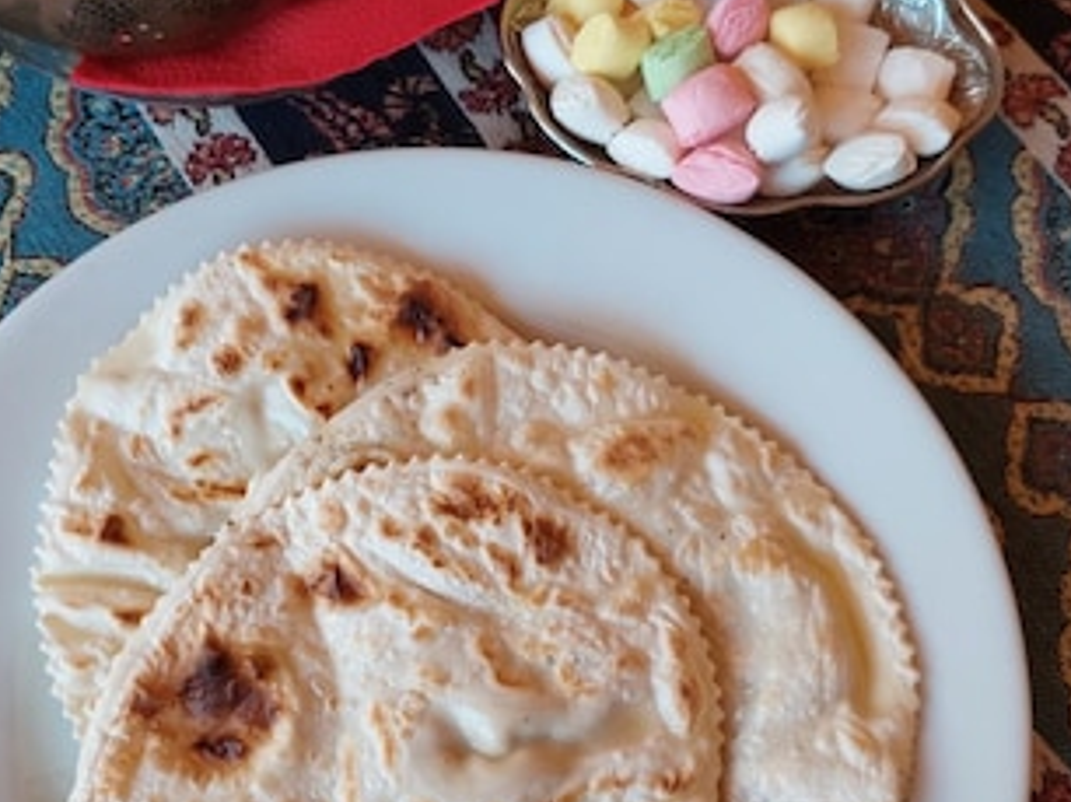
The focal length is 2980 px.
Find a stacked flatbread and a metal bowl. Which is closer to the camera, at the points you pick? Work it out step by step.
Stacked flatbread: pixel (442, 733), depth ≈ 64.7 cm
Metal bowl: pixel (897, 12), depth ≈ 76.6 cm
Compare the depths: 64.7 < 76.6
Closer to the camera: stacked flatbread
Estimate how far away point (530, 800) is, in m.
0.645
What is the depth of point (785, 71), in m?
0.742
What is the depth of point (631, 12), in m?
0.760
